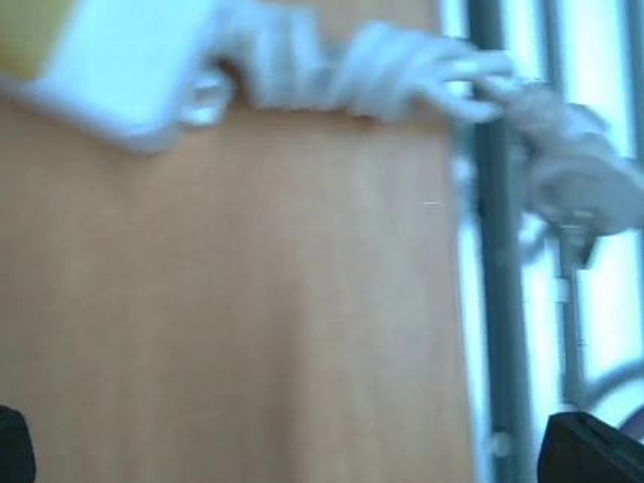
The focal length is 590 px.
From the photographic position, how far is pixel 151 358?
0.177 m

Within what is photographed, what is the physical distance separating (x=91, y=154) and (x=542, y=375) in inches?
6.19

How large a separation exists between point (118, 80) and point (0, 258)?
67 mm

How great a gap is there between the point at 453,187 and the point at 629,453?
0.398 ft

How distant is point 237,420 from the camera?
0.591ft

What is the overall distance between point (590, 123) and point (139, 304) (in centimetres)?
14.5

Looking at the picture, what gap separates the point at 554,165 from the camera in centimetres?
18.0

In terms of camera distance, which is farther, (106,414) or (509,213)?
(509,213)

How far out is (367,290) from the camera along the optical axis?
0.187 meters

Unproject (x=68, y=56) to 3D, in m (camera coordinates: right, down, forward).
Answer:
(-0.066, -0.048, 0.148)

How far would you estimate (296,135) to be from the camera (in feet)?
0.605

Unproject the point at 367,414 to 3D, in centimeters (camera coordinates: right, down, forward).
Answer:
(1.4, 5.4, 18.6)

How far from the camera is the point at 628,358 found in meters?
0.198

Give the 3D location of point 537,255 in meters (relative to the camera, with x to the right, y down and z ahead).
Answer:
(0.069, 0.005, 0.193)

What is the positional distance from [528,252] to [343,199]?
2.43 inches

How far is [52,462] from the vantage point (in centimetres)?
17.2

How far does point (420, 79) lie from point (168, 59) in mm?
69

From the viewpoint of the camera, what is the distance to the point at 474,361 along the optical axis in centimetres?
19.3

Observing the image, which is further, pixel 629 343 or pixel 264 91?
pixel 629 343

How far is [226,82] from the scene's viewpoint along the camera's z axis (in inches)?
7.05

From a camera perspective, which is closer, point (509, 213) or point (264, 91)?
point (264, 91)
